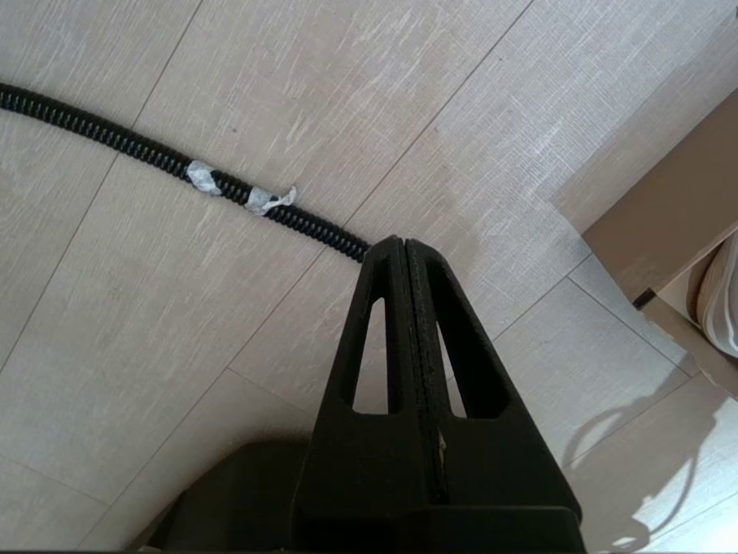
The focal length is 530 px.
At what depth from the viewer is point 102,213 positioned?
0.51 metres

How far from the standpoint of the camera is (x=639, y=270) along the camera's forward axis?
0.41 meters

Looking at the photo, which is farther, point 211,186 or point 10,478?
point 10,478

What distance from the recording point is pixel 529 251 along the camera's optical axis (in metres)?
0.51

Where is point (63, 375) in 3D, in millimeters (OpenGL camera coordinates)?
(-357, -114, -607)

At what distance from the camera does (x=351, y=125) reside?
463 mm

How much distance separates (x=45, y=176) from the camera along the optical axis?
1.628 ft

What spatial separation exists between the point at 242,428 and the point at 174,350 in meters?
0.13

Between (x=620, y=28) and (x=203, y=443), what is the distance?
0.61 meters

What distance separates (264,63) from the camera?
44.3cm

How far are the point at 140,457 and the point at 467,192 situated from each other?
514 mm

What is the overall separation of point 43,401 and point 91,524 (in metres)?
0.22

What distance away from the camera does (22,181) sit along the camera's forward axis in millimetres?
500

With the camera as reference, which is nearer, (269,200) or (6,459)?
(269,200)

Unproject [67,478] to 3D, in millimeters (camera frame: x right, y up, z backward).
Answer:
(-399, -265, -687)

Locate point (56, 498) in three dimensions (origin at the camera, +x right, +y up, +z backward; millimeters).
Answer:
(-425, -300, -707)

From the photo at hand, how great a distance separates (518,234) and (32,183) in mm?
466

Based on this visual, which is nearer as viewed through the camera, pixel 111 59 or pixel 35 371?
pixel 111 59

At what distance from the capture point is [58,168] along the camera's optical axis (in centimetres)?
49.2

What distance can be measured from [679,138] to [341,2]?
0.30 meters

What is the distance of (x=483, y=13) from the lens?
16.51 inches
